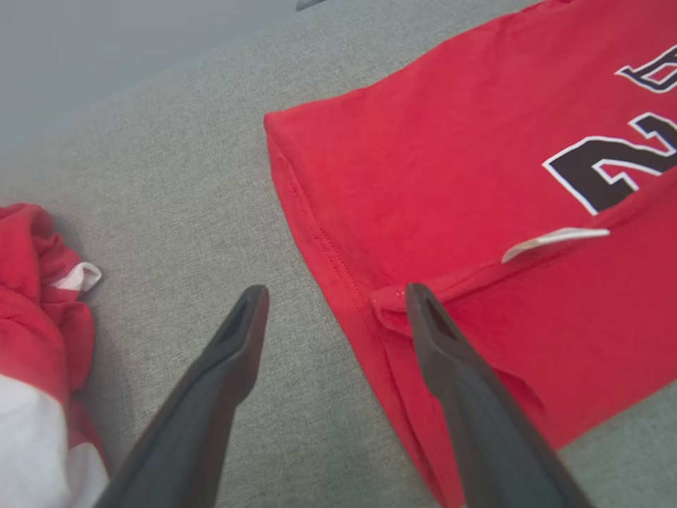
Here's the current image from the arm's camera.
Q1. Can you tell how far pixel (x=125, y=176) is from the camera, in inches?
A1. 9.7

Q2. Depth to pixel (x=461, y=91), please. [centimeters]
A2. 21.1

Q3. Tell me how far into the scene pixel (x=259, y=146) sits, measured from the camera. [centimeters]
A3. 23.0

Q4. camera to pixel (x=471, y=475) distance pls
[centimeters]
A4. 6.2

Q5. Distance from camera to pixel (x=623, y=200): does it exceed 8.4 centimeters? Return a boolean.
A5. true

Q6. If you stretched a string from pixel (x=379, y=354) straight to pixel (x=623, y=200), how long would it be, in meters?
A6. 0.139

